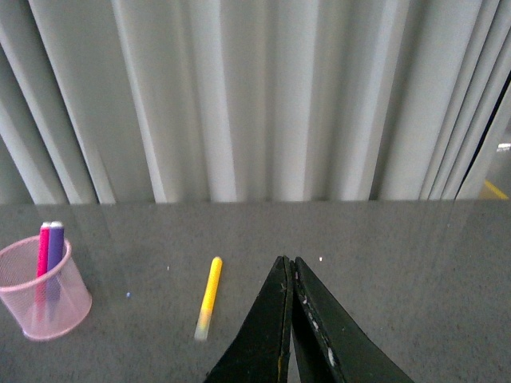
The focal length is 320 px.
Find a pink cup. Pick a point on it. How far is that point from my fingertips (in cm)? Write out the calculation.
Where the fingertips would meet: at (280, 266), depth: about 10.0 cm
Pink cup: at (50, 303), depth: about 36.5 cm
Forward = object depth - fingertip depth = 36.5 - 10.0 = 26.5 cm
Right of the fingertips: about -24.6 cm
Down from the fingertips: about 10.3 cm
Total distance = sqrt(forward^2 + right^2 + down^2) = sqrt(26.5^2 + (-24.6)^2 + 10.3^2) = 37.6 cm
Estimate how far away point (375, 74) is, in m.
0.513
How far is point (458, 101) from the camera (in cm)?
52.4
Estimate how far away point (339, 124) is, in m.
0.612
